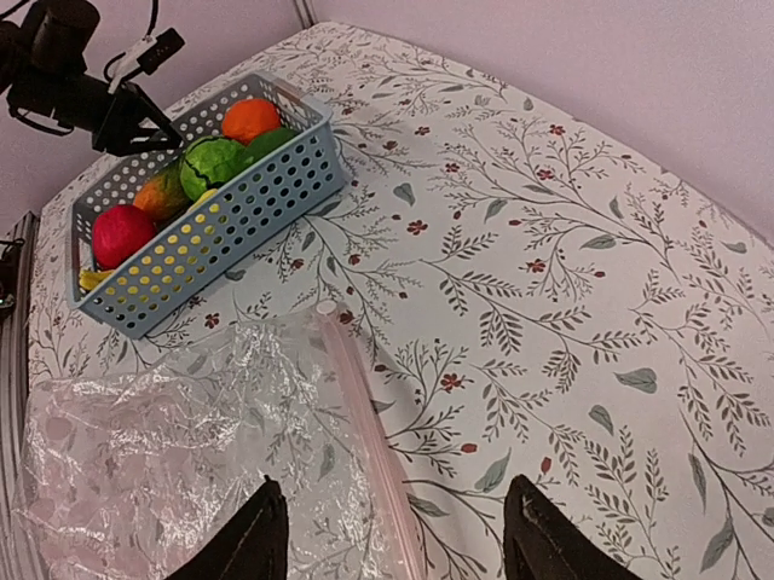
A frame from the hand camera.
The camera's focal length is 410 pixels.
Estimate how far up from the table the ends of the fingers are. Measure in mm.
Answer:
approximately 160 millimetres
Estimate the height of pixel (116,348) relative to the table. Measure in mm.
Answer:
approximately 0 millimetres
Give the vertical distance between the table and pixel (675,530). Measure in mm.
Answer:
approximately 0 millimetres
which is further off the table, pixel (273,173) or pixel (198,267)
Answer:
pixel (273,173)
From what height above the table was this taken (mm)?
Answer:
approximately 265 millimetres
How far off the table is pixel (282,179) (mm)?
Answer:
approximately 54 millimetres
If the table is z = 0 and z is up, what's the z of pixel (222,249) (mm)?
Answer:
approximately 28 millimetres
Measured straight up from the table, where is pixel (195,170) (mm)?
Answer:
approximately 70 millimetres
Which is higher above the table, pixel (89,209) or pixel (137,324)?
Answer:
pixel (89,209)
